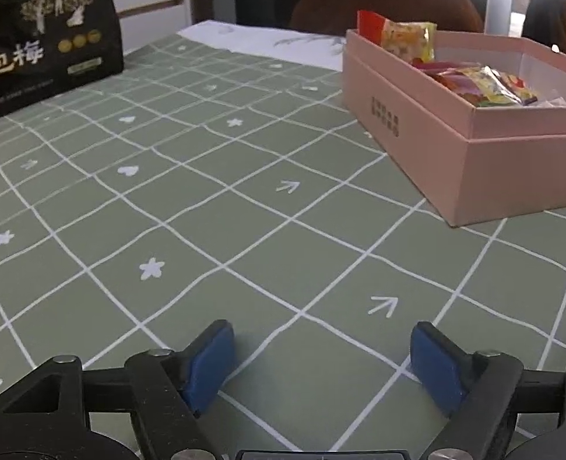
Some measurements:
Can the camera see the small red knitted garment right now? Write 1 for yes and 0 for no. 0
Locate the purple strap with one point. can't see any purple strap
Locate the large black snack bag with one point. (31,42)
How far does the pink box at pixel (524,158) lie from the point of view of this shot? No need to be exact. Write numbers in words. two hundred two millimetres
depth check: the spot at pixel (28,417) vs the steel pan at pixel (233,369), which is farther steel pan not visible
